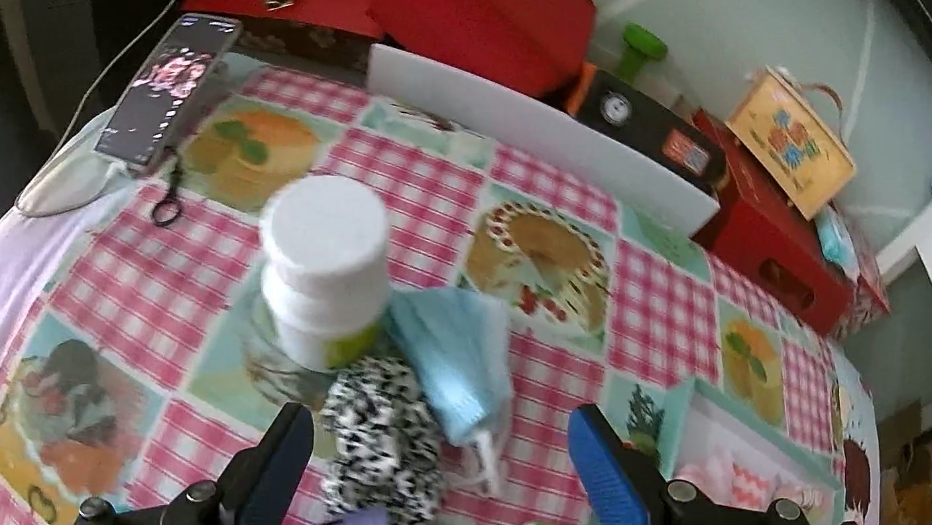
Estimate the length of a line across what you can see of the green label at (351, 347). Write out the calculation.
Actual size ≈ 2.7 cm
Edges: (325, 359), (375, 337)
Size in the image = √((375 − 325)² + (359 − 337)²) = 55 px
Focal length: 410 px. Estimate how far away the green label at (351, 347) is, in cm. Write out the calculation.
Depth = focal length × actual size ÷ size in the image = 410 × 2.7 ÷ 55 = 20.1 cm
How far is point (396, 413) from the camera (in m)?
0.179
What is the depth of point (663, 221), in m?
0.393
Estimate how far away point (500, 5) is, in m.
0.307
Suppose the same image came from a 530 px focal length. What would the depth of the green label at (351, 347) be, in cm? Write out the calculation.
Depth = focal length × actual size ÷ size in the image = 530 × 2.7 ÷ 55 = 26.0 cm
